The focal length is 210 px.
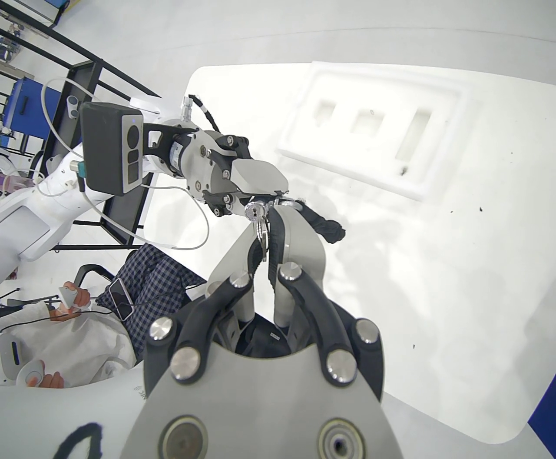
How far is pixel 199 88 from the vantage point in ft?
2.099

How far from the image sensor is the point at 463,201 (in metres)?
0.336

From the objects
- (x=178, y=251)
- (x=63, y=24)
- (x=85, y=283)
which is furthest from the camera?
(x=63, y=24)

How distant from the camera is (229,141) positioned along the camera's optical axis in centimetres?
20.5

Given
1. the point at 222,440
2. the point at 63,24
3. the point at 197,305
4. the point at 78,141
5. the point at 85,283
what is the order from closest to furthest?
the point at 222,440 < the point at 197,305 < the point at 78,141 < the point at 85,283 < the point at 63,24

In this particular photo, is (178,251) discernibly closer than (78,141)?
Yes

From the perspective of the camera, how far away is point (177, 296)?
757 mm

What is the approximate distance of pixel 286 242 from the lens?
0.099 metres

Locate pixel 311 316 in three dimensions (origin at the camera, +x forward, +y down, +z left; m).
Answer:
(0.070, 0.032, -0.014)

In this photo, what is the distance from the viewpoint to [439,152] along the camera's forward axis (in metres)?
0.329

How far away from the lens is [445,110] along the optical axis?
13.03 inches

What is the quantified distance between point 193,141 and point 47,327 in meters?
0.879

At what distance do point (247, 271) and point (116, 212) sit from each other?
1.342m

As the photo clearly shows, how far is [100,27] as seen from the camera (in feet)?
8.082

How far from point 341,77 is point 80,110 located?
0.456 m

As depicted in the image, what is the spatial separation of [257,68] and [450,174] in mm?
524

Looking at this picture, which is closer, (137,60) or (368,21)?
(368,21)

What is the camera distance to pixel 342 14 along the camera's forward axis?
42.03 inches

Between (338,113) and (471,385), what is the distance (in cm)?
54.4

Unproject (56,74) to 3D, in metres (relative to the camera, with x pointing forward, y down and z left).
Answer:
(2.417, -1.923, 2.785)

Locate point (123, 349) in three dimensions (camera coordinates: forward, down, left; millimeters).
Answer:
(688, 444, 509)

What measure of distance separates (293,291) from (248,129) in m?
0.545

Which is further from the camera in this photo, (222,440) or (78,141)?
(78,141)
